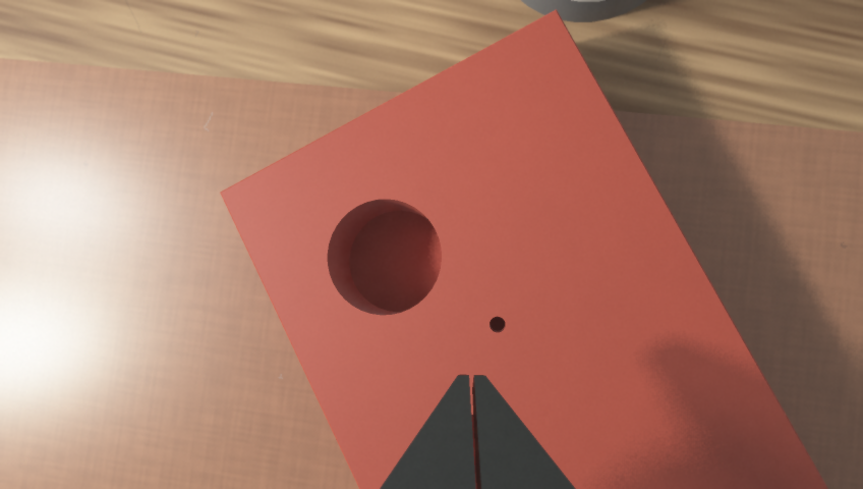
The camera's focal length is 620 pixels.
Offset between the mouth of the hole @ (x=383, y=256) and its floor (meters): 0.026
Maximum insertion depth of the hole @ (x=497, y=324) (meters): 0.008
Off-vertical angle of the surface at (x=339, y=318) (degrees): 90
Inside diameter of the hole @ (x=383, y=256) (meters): 0.033
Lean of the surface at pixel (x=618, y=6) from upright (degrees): 0
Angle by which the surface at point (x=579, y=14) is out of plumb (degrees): 0
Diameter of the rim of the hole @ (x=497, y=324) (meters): 0.004
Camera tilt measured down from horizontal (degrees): 82
